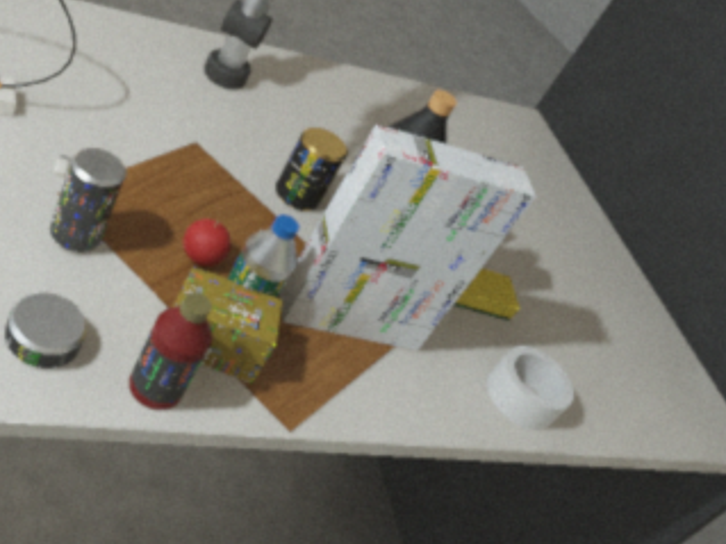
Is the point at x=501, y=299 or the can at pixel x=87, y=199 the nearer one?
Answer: The can at pixel x=87, y=199, I think.
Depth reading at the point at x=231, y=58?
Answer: 144.3 centimetres.
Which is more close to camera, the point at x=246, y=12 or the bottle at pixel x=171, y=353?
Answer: Pretty sure it's the bottle at pixel x=171, y=353.
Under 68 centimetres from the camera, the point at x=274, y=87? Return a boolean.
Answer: false
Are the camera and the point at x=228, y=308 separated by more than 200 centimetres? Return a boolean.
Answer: false
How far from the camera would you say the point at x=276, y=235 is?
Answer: Roughly 102.9 centimetres from the viewpoint.
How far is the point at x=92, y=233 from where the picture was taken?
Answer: Close to 104.8 centimetres.
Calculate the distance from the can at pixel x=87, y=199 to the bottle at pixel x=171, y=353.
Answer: About 22.9 centimetres.
